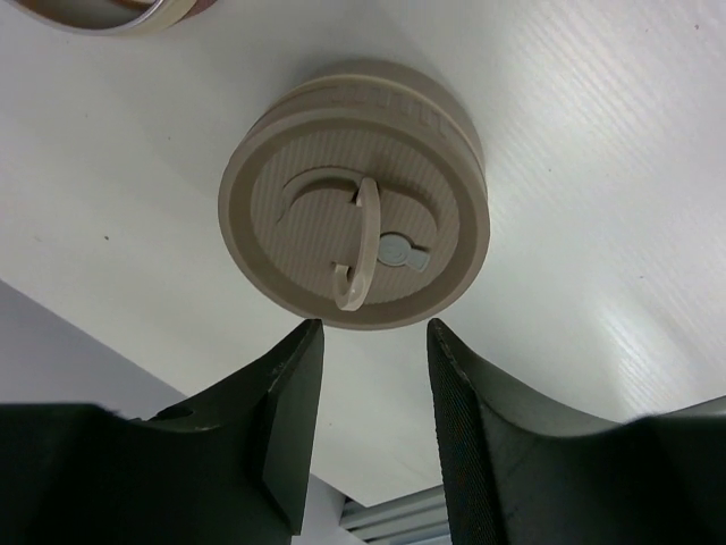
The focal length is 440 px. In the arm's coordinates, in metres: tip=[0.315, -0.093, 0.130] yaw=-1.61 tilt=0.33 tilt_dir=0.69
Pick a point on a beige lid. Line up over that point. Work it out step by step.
Beige lid: at (354, 212)
Where the gripper would land: (398, 249)
Error right in the image ≈ -0.019 m
Error up in the image ≈ 0.017 m
Image right, in the arm's axes = (cos(yaw), sin(yaw)) = (cos(-1.61), sin(-1.61)) = (-0.039, -0.999)
Image up, in the arm's axes = (-sin(yaw), cos(yaw)) = (0.999, -0.039)
Move = error right · image right + error up · image up = -0.019 · (-0.039, -0.999) + 0.017 · (0.999, -0.039) = (0.018, 0.018) m
Goal = tip + move = (0.315, -0.093) + (0.018, 0.018) = (0.333, -0.075) m
Distance to move = √(0.018² + 0.018²) = 0.025 m
Lined up to begin with (within 0.02 m)? 0.025 ≥ 0.02, so no
